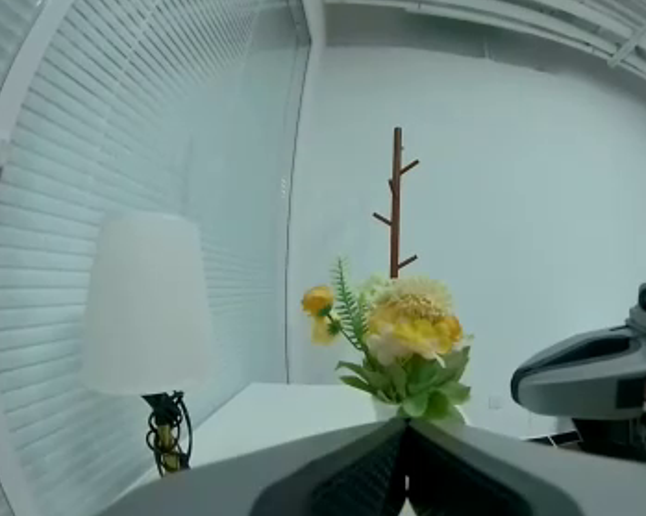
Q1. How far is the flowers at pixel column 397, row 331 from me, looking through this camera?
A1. The camera is 0.224 meters from the flowers at pixel column 397, row 331.

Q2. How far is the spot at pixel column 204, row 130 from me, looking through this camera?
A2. The camera is 0.667 meters from the spot at pixel column 204, row 130.

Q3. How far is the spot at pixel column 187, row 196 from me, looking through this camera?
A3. The camera is 0.629 meters from the spot at pixel column 187, row 196.

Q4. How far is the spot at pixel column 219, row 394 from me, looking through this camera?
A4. The camera is 0.706 meters from the spot at pixel column 219, row 394.

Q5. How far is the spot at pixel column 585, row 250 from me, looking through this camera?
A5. The camera is 1.273 meters from the spot at pixel column 585, row 250.

